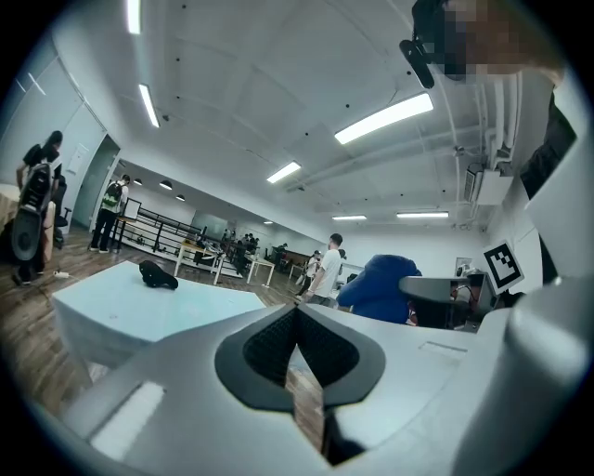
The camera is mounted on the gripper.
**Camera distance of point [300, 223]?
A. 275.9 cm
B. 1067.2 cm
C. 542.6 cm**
C

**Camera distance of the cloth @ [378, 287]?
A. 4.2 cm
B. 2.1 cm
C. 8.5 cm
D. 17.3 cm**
D

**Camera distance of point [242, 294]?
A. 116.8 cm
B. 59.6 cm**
A

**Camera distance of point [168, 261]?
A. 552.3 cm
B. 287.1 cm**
B

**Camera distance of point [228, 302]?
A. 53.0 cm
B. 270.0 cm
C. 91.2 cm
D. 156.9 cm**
C

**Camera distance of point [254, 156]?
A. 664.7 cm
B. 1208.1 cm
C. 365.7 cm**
C

